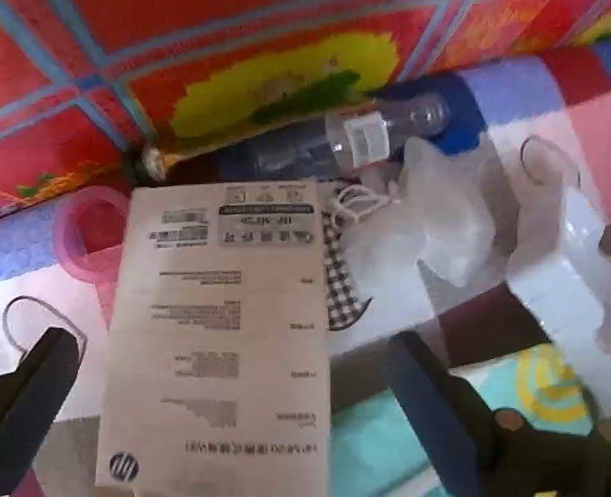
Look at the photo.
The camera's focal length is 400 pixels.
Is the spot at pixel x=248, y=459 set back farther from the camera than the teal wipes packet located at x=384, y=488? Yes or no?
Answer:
no
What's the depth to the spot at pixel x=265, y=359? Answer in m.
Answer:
0.127 m
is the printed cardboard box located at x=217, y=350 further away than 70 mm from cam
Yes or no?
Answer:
yes
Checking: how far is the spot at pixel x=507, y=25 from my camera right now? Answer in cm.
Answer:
17.7 cm
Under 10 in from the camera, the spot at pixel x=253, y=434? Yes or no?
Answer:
yes
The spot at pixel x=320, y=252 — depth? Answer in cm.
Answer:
14.5 cm
